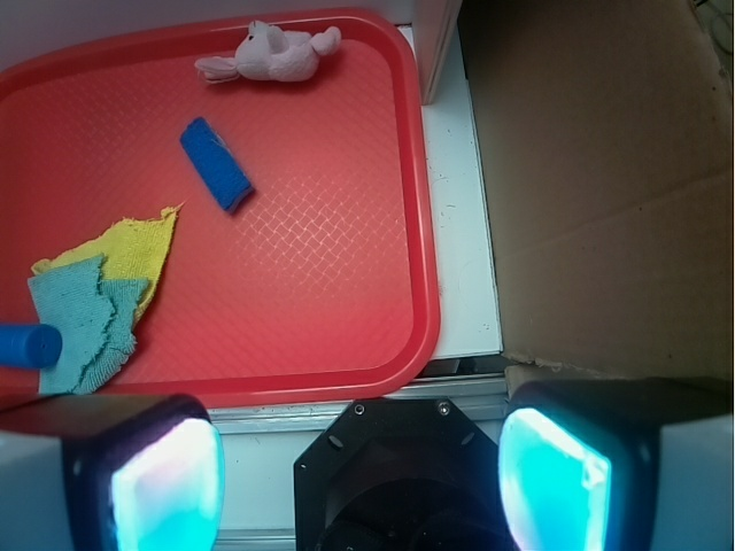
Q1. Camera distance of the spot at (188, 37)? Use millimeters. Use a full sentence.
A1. From the viewpoint of this photo, the spot at (188, 37) is 289 mm away.

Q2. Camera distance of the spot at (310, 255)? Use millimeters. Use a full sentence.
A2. From the viewpoint of this photo, the spot at (310, 255) is 285 mm away.

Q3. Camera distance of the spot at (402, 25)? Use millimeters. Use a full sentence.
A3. From the viewpoint of this photo, the spot at (402, 25) is 297 mm away.

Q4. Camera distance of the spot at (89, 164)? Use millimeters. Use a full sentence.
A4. From the viewpoint of this photo, the spot at (89, 164) is 295 mm away.

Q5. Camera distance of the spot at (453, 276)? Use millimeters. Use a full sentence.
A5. From the viewpoint of this photo, the spot at (453, 276) is 282 mm away.

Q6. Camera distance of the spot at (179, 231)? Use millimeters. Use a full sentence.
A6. From the viewpoint of this photo, the spot at (179, 231) is 288 mm away.

